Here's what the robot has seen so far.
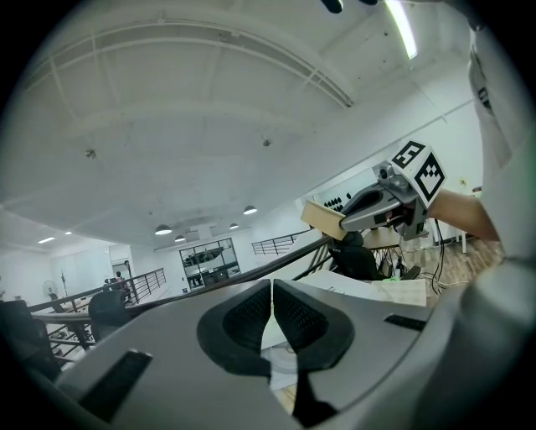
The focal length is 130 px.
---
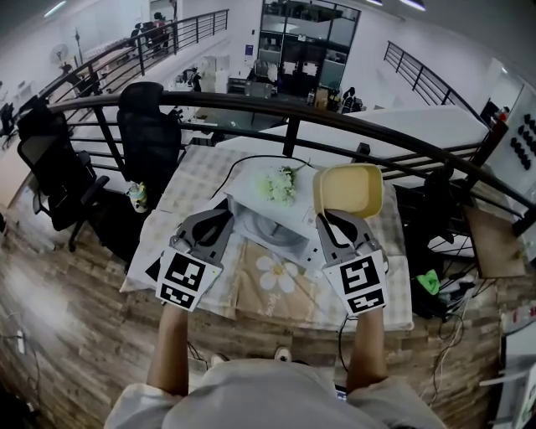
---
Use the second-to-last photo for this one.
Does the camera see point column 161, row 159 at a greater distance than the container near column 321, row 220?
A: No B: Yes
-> B
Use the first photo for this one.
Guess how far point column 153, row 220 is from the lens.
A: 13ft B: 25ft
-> A
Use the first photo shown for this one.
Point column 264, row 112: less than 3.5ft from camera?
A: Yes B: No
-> B
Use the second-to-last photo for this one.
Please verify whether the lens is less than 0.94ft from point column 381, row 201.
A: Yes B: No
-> A
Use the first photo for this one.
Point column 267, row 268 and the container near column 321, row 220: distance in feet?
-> 3ft
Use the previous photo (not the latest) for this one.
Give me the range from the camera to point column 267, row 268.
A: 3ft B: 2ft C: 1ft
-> A
